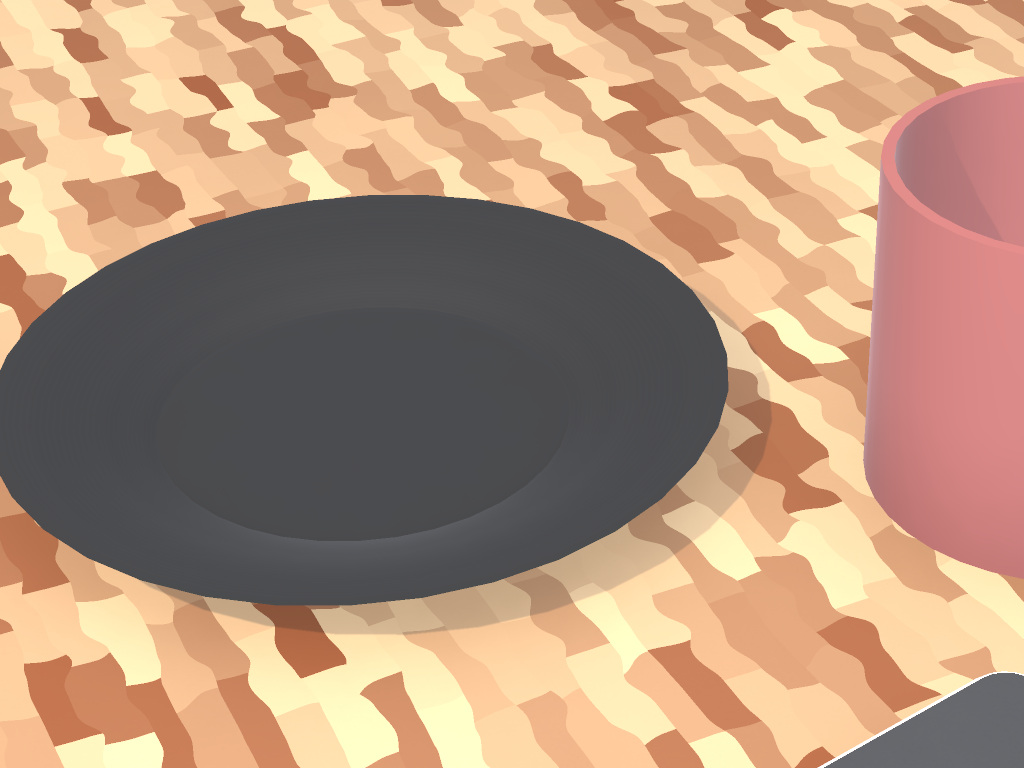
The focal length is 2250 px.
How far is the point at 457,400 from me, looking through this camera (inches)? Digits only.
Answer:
22.8
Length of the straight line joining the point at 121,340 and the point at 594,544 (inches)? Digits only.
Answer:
5.8
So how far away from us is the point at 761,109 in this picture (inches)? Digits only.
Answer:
28.3
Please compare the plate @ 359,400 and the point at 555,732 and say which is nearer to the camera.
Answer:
point at 555,732
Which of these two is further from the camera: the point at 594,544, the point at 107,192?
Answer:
point at 107,192
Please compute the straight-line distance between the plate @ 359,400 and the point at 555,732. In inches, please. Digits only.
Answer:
5.2
